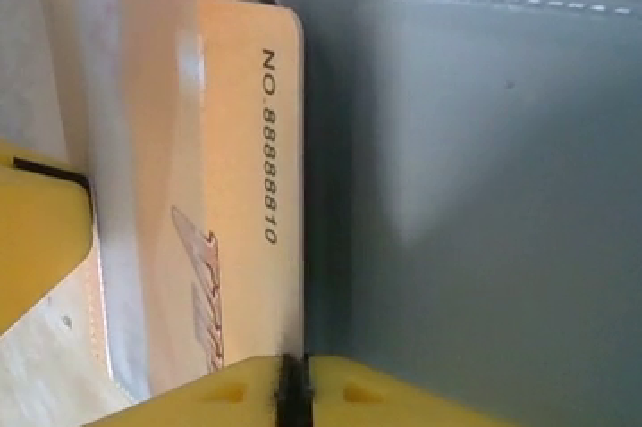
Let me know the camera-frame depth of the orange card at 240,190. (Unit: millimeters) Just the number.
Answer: 100
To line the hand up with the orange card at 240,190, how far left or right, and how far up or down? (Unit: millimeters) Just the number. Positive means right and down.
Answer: [-8, -20]
